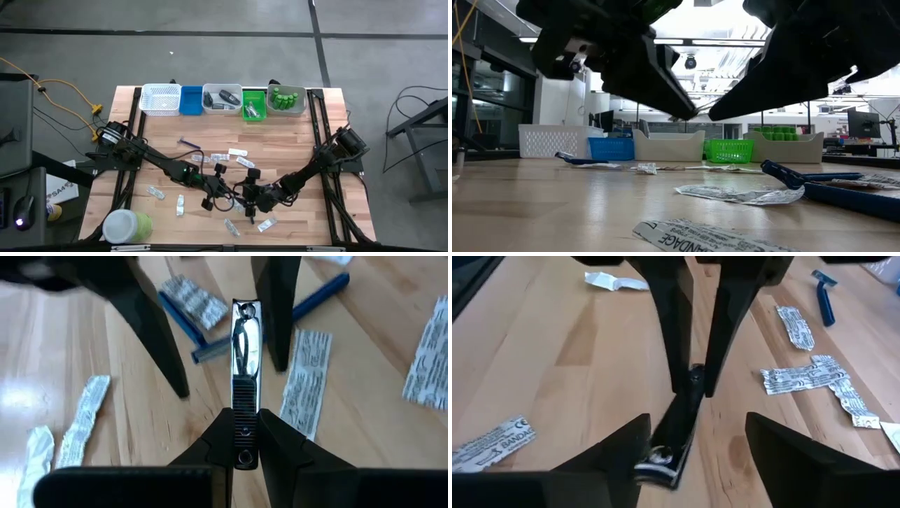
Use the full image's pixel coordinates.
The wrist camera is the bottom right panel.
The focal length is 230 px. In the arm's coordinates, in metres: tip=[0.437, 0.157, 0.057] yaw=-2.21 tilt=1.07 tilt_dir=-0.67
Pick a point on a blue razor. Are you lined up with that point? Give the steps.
Blue razor: pixel (824, 296)
Going straight down, the gripper lands at: (690, 468)
Gap right in the picture: about 0.194 m
Gap up in the picture: about 0.239 m
Picture right, in the arm's axes = (cos(yaw), sin(yaw)) = (cos(-2.21), sin(-2.21)) = (-0.597, -0.803)
Picture up, in the arm's axes = (-sin(yaw), cos(yaw)) = (0.803, -0.597)
Move = gap right * picture right + gap up * picture up = 0.194 * (-0.597, -0.803) + 0.239 * (0.803, -0.597) = (0.076, -0.298) m
Goal = tip + move = (0.437, 0.157) + (0.076, -0.298) = (0.513, -0.141) m
Length of the move = sqrt(0.076^2 + (-0.298)^2) = 0.308 m
Lined up (within 0.02 m)? 0.308 >= 0.02, so no
